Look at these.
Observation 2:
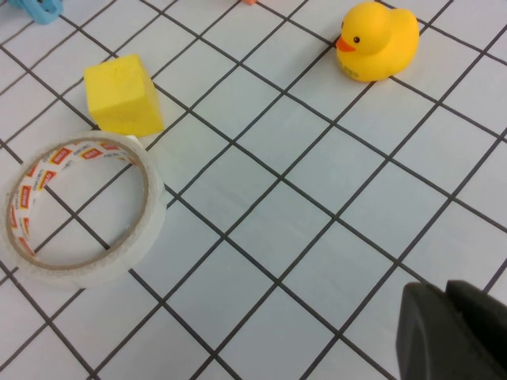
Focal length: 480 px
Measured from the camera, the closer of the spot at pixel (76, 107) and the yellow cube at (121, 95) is the yellow cube at (121, 95).
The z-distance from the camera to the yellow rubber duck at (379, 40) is 27 centimeters.
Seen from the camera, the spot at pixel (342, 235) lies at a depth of 25 centimeters.
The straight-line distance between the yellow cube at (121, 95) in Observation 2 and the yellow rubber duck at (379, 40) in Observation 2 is 15 centimeters.
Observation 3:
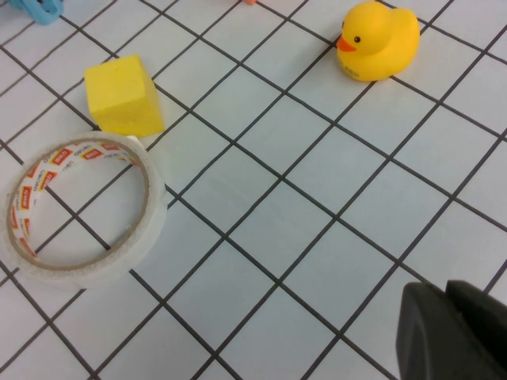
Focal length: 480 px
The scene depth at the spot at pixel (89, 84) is 28 centimeters.
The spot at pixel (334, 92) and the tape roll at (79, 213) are 17 centimeters apart.
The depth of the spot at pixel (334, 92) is 30 centimeters.
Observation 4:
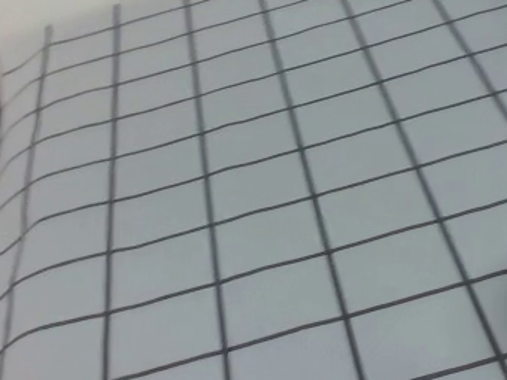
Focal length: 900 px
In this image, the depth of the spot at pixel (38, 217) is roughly 43 centimeters.
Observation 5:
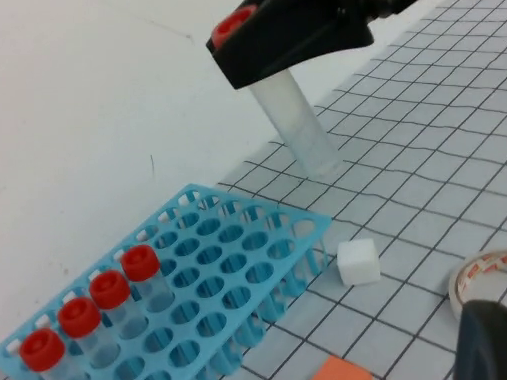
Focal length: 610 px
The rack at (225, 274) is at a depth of 53 centimeters.
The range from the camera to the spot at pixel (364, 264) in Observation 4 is 35 centimeters.
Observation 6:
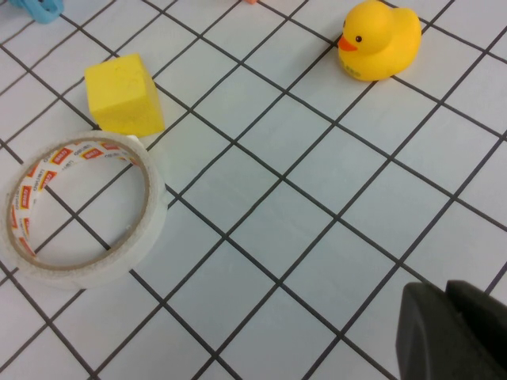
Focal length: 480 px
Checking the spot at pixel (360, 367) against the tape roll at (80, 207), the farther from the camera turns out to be the tape roll at (80, 207).
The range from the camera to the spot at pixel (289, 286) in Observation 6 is 24 centimeters.
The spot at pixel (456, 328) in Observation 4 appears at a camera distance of 31 centimeters.
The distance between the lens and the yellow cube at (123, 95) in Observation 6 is 27 centimeters.
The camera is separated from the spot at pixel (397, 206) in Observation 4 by 37 centimeters.
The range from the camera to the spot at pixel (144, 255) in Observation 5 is 55 centimeters.
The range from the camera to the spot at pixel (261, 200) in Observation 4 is 40 centimeters.
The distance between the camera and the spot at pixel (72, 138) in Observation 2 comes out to 28 centimeters.
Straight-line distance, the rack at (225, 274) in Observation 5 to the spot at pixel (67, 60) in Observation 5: 27 centimeters.
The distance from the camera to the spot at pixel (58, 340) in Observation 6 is 25 centimeters.
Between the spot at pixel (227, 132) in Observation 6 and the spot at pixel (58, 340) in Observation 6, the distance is 15 centimeters.
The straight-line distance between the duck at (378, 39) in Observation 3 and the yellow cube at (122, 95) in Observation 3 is 15 centimeters.
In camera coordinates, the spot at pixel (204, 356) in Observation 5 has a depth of 46 centimeters.
